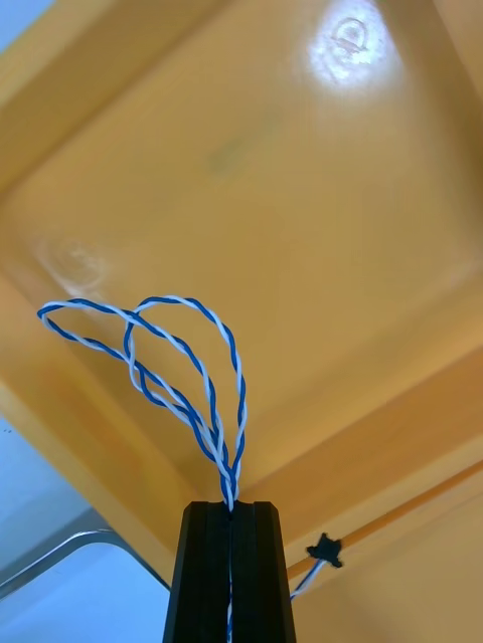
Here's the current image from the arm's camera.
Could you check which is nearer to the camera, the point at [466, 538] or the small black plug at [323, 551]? The small black plug at [323, 551]
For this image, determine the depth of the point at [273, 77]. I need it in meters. 0.229 m
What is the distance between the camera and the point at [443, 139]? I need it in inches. 9.4 in
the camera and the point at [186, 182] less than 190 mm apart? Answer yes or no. No
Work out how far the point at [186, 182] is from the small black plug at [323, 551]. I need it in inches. 9.6 in
